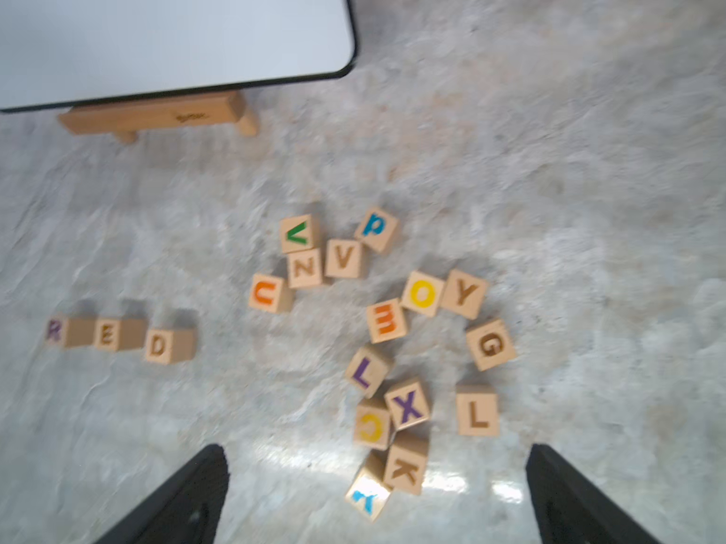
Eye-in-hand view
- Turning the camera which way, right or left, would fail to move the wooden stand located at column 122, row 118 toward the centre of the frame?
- Right.
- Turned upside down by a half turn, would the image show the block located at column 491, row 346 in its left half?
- Yes.
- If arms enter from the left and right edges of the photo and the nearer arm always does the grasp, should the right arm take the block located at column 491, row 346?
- Yes.
